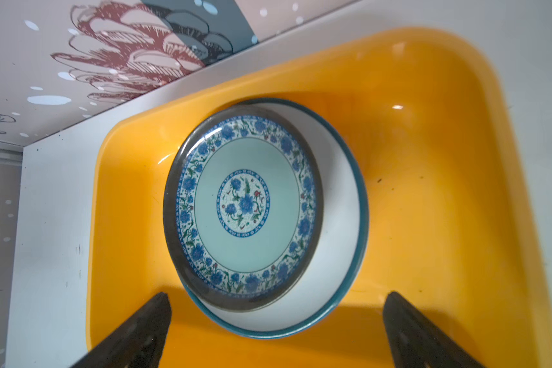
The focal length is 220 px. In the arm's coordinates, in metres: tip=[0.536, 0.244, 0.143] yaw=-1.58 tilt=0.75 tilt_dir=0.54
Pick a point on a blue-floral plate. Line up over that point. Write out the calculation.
Blue-floral plate: at (246, 202)
Where the gripper would land: (321, 264)
Offset right in the picture ~ -0.061 m
Offset up in the picture ~ 0.045 m
Picture right, in the arm's axes = (cos(yaw), sin(yaw)) = (cos(-1.58), sin(-1.58)) = (-0.009, -1.000)
Picture up, in the arm's axes = (-sin(yaw), cos(yaw)) = (1.000, -0.009)
Move = offset right * picture right + offset up * picture up = -0.061 * (-0.009, -1.000) + 0.045 * (1.000, -0.009) = (0.046, 0.061) m
Goal = tip + move = (0.536, 0.244) + (0.046, 0.061) = (0.582, 0.305) m
Length of the move = sqrt(0.046**2 + 0.061**2) = 0.076 m
Lined up before moving (within 0.02 m)? 0.076 >= 0.02, so no
